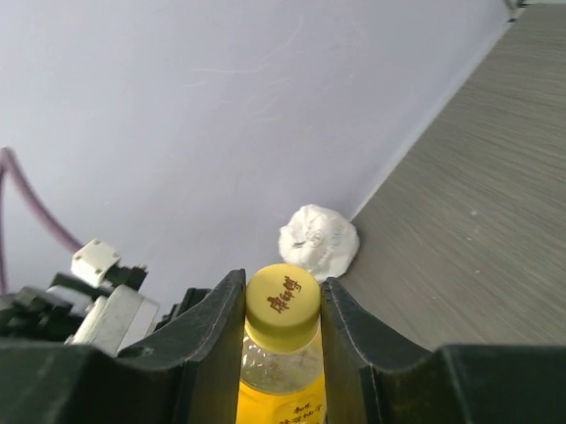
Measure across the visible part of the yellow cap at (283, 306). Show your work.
Physical size ≈ 3.3 cm
Edge pixels: (283, 263), (283, 353)
Size in the image = 353 − 263 = 90 px
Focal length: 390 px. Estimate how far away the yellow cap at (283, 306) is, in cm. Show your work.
Distance from the camera = focal length × physical size / size in the image = 390 × 3.3 / 90 = 14.3 cm
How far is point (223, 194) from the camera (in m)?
0.761
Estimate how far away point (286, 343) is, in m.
0.135
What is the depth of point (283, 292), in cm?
14.1
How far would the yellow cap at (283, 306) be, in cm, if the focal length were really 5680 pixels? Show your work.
Distance from the camera = focal length × physical size / size in the image = 5680 × 3.3 / 90 = 208.3 cm
